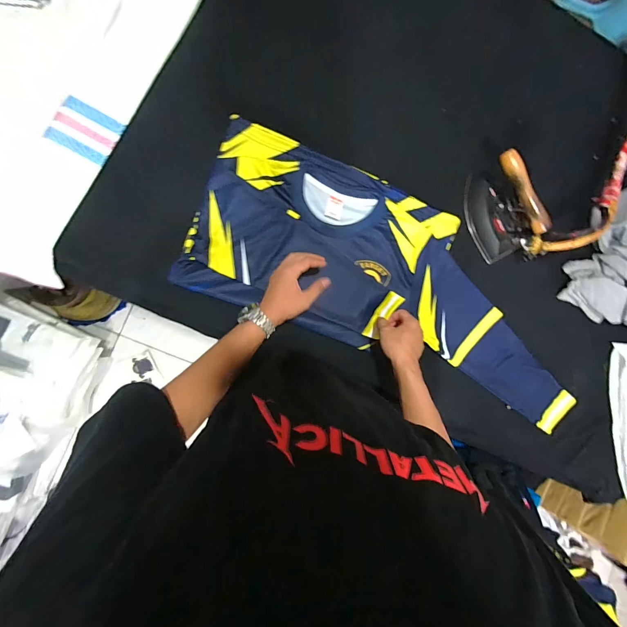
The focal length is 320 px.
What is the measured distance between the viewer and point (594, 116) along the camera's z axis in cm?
77.9

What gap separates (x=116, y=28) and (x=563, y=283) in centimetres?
109.7

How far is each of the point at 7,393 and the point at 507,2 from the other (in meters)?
1.765

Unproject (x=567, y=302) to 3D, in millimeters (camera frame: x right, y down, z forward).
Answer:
(602, -26, 752)

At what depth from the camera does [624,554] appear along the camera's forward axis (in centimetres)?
111.1

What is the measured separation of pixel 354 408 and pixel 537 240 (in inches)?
20.38

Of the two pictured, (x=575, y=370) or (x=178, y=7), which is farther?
(x=575, y=370)

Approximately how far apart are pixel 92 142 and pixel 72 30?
207 millimetres

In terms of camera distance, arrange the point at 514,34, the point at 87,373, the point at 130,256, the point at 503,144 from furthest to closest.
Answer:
the point at 87,373, the point at 514,34, the point at 503,144, the point at 130,256

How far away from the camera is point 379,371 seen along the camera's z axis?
67.4cm

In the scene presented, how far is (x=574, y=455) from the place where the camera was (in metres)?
0.758

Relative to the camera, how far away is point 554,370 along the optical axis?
764 millimetres

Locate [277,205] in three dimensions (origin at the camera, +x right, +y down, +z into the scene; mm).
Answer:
(-74, -219, 646)

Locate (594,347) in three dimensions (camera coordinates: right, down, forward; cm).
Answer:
(69.4, 8.3, 78.4)

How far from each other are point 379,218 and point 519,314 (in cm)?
40.5

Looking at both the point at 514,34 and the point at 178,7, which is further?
the point at 514,34

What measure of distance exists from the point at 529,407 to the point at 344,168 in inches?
27.10

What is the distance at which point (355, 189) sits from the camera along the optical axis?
0.670 meters

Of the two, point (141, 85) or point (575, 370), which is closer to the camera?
point (141, 85)

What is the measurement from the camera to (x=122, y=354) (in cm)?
134.6

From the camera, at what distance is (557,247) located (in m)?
0.637

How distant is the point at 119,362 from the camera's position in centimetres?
134.0

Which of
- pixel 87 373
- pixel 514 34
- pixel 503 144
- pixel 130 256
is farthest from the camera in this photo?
pixel 87 373
